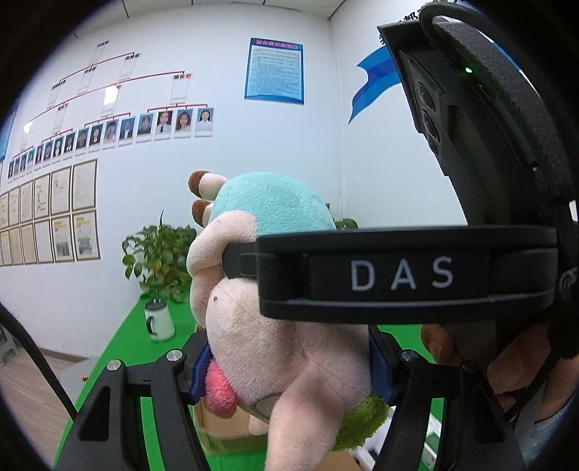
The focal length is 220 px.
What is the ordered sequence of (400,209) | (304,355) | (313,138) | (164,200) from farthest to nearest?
(313,138)
(164,200)
(400,209)
(304,355)

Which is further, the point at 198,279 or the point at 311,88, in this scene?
the point at 311,88

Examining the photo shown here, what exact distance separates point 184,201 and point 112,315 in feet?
3.105

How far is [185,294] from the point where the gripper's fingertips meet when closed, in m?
0.946

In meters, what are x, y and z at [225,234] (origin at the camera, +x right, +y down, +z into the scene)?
(-0.027, -0.006, 0.088)

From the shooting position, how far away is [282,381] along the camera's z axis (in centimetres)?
7.0

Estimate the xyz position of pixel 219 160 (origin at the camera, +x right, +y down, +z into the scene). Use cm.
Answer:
(-43.8, -54.0, 120.4)

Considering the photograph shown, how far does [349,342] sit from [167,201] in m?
1.358

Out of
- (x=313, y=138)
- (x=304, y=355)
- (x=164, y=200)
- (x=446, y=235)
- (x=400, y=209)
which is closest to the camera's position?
(x=446, y=235)

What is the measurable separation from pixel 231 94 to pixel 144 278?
3.997ft

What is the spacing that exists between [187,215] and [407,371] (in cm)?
134.1

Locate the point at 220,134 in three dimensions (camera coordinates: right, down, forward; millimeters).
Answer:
(-441, -709, 1178)

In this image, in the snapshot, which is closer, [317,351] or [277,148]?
[317,351]

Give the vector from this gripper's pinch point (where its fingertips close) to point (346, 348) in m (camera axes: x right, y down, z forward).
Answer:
(0.021, 0.003, -0.053)

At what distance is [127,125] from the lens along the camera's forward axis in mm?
976

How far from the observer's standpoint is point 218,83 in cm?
110.2

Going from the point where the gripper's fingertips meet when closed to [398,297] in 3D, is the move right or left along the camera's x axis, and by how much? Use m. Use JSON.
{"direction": "right", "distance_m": 0.024}

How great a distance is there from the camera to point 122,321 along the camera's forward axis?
3.690 feet

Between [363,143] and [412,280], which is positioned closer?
[412,280]

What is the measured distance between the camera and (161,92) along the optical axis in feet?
3.282

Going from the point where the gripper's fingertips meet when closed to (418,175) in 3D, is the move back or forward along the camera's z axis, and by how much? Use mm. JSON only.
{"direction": "forward", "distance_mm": 708}

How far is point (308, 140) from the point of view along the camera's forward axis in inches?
52.48

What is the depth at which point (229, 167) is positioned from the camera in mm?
1230

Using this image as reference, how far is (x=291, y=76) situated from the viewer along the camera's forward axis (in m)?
1.216

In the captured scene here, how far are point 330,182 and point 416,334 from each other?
112.3cm

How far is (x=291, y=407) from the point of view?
0.201ft

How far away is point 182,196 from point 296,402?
4.406ft
